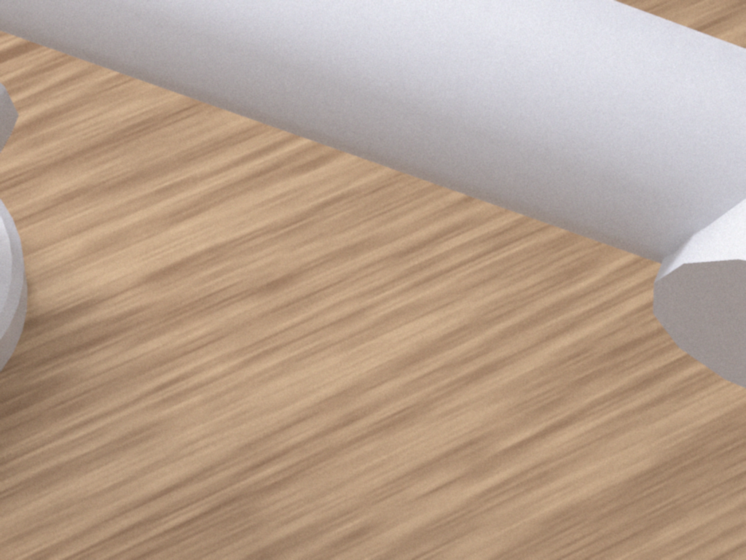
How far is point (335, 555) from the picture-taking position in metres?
0.746

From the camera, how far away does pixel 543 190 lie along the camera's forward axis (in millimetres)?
500

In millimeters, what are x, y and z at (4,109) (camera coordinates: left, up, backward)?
(120, 56, -662)

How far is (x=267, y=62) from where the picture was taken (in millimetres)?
484

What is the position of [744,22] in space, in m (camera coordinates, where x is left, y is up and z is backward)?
(-0.156, 0.108, -0.852)

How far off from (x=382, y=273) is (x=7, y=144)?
0.509ft

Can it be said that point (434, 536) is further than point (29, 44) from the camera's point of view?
No

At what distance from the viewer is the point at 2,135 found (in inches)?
26.24

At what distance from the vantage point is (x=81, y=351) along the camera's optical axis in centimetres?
76.6

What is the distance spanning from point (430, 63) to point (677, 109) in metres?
0.061

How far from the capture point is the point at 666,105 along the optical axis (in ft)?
1.609

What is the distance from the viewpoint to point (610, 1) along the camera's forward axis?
508 mm

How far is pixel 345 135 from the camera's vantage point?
0.498m

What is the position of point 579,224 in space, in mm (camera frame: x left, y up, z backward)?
(-52, 14, -510)

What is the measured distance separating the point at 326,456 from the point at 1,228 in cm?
14.6

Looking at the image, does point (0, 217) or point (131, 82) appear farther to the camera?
point (131, 82)

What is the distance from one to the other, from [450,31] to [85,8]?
3.41 inches

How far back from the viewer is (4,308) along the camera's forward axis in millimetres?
732

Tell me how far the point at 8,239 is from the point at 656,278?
1.011 ft

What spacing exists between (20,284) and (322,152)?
138 mm
